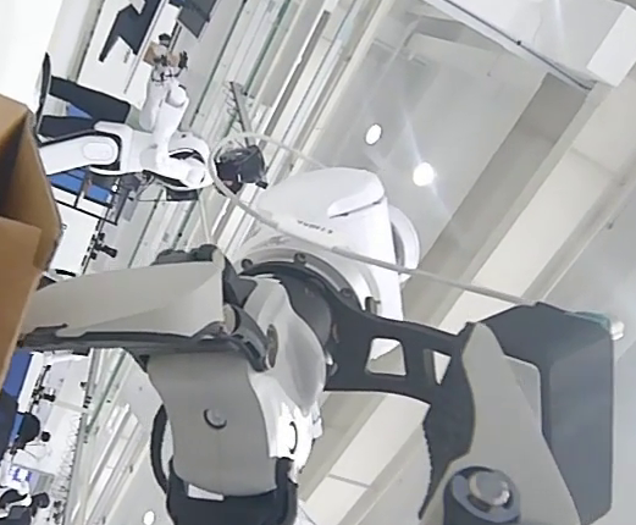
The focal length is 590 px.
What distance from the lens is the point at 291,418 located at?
21.6 cm

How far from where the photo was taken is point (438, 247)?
574.1cm

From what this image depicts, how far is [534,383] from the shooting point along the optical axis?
179 millimetres

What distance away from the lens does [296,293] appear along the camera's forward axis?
248mm

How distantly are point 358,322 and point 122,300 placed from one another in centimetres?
12.9

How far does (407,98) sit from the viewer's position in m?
6.187

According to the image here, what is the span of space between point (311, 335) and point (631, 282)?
17.059ft

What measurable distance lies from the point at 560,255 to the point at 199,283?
5396 mm

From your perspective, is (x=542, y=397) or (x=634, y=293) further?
(x=634, y=293)

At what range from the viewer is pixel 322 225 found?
290 millimetres

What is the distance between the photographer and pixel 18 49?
0.514m

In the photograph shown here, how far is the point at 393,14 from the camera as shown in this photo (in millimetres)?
6086

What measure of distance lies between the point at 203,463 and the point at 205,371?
0.038 metres

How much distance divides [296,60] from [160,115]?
11.967 ft

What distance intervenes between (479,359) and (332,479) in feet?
20.145

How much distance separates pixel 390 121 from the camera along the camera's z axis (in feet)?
20.578

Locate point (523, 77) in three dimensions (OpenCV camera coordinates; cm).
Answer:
(164.3, -150.8, 534.0)

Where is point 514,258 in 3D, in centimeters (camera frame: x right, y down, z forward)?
(152.1, -2.1, 506.6)

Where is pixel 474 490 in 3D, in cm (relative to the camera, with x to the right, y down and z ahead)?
(2.1, 3.1, 8.4)
